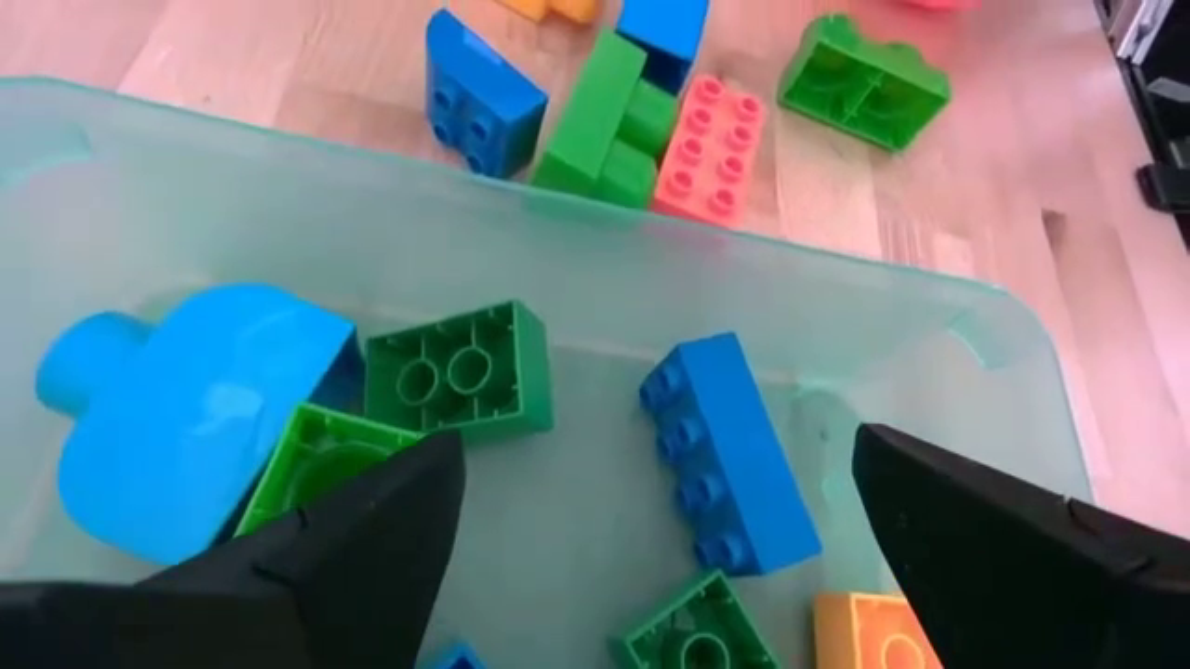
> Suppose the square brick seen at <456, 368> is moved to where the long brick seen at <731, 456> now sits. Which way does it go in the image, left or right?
Right
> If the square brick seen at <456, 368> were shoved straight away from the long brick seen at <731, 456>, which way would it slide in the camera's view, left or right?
Left
